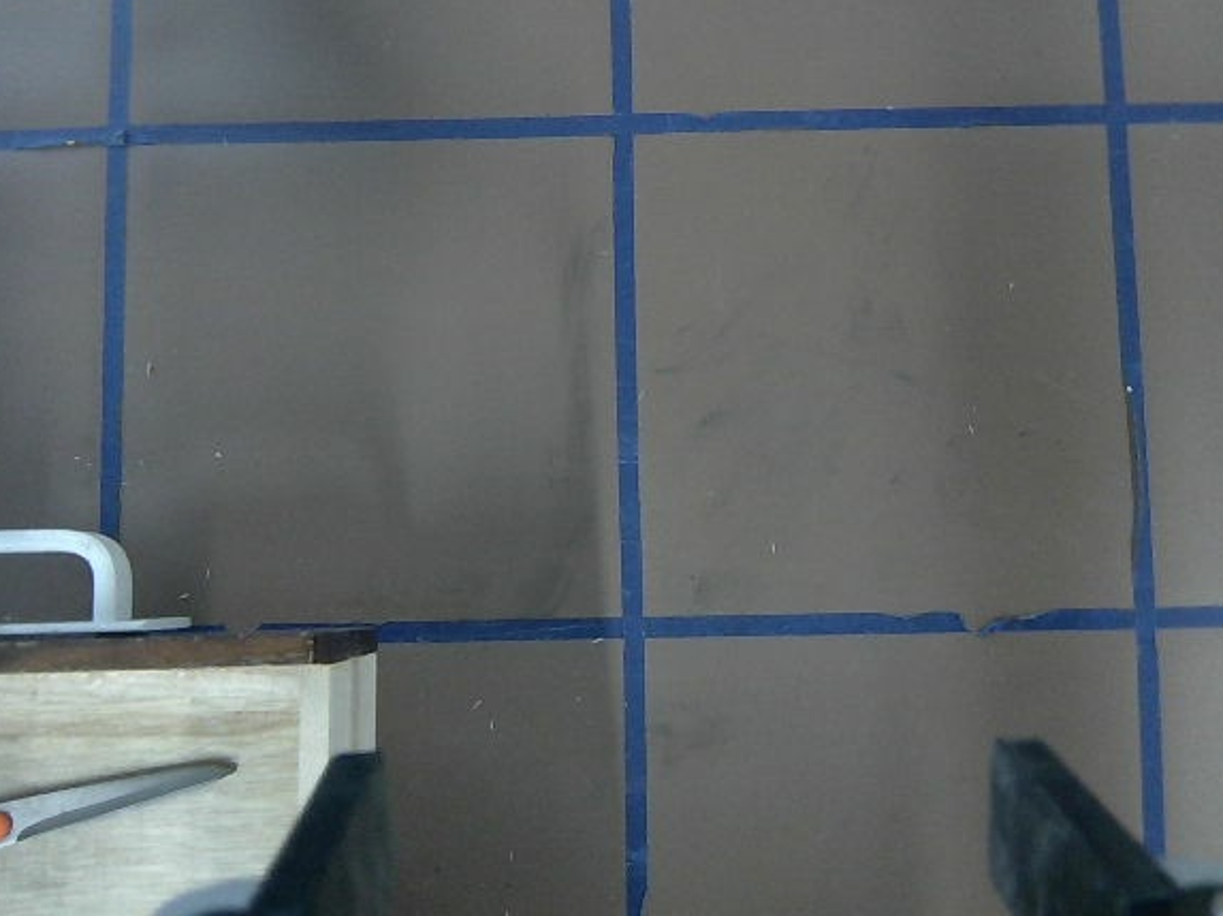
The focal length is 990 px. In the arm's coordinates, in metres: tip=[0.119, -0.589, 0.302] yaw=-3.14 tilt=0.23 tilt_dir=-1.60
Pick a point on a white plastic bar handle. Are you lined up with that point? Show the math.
White plastic bar handle: pixel (114, 583)
Where the gripper would land: (638, 610)
Error right in the image ~ -0.175 m
Error up in the image ~ 0.023 m
Image right, in the arm's axes = (cos(yaw), sin(yaw)) = (cos(-3.14), sin(-3.14)) = (-1.000, -0.002)
Image up, in the arm's axes = (-sin(yaw), cos(yaw)) = (0.002, -1.000)
Move = error right * image right + error up * image up = -0.175 * (-1.000, -0.002) + 0.023 * (0.002, -1.000) = (0.175, -0.023) m
Target = tip + move = (0.119, -0.589) + (0.175, -0.023) = (0.294, -0.612) m
Length of the move = sqrt(0.175**2 + (-0.023)**2) = 0.177 m
Lined up (within 0.02 m)? 0.177 >= 0.02, so no
